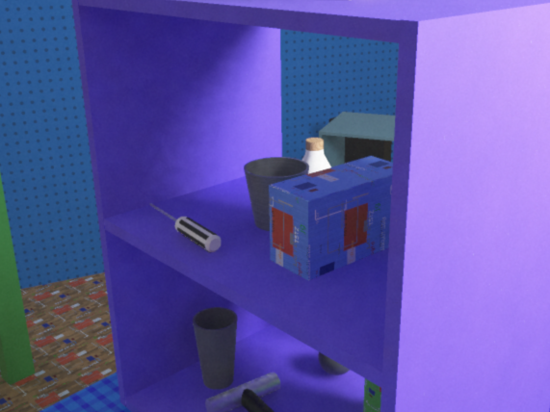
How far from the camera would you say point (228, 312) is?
0.995 meters

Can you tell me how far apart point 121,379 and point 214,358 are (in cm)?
13.7

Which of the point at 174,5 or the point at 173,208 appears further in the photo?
the point at 173,208

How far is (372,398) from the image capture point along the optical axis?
863mm

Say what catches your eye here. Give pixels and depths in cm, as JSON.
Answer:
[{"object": "cup", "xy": [216, 346], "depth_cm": 95.5}, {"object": "screwdriver", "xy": [195, 232], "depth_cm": 78.0}, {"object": "hammer", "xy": [250, 401], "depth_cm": 92.7}]

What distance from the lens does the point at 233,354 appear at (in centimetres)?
98.4

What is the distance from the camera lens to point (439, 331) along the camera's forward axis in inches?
22.41

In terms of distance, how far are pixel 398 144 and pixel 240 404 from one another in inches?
23.06

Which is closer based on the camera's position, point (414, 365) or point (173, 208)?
point (414, 365)

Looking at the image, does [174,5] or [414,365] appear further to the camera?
[174,5]

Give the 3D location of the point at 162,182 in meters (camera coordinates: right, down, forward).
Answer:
(-0.155, -0.033, 0.919)

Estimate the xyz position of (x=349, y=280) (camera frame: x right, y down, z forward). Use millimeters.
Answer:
(78, 79, 703)

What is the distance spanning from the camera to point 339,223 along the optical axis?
2.324 feet

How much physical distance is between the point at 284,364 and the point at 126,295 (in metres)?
0.280

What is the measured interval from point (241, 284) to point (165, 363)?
373mm

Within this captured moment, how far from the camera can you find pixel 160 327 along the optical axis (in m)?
0.986

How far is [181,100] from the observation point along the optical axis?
35.61 inches

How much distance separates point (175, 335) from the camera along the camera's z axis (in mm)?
1011
